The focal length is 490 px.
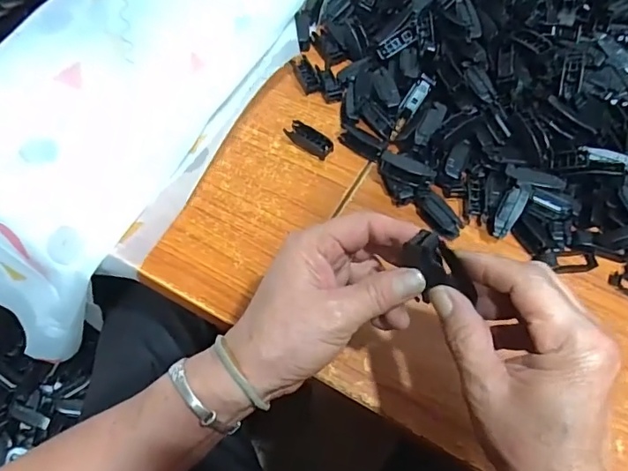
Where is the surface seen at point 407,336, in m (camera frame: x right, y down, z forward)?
(0.071, 0.077, 0.376)

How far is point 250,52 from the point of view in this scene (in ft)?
1.781

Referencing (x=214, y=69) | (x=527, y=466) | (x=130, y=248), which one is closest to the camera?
(x=527, y=466)

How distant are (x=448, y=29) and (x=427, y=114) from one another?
0.100 meters

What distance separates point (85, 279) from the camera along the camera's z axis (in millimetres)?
402

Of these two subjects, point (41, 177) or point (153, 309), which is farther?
point (153, 309)

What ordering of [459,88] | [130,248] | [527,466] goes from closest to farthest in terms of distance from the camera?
1. [527,466]
2. [130,248]
3. [459,88]

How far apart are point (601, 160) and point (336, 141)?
235 mm

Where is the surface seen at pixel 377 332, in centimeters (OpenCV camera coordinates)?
(4.9, 7.4, 37.7)

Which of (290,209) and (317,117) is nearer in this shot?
(290,209)

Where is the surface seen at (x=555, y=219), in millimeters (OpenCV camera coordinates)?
(203, -14, 416)

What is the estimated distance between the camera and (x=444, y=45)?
0.479 meters

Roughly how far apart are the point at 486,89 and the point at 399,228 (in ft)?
0.737

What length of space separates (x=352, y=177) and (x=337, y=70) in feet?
0.418

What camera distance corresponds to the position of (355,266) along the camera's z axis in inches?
12.79

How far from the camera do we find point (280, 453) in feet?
3.035

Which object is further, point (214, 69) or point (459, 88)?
point (214, 69)

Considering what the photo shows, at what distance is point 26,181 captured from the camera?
420 mm

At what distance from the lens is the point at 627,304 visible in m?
0.398

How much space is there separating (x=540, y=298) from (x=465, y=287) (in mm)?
57

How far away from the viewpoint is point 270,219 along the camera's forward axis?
16.87 inches

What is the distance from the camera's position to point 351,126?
474mm

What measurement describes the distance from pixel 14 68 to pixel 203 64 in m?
0.170
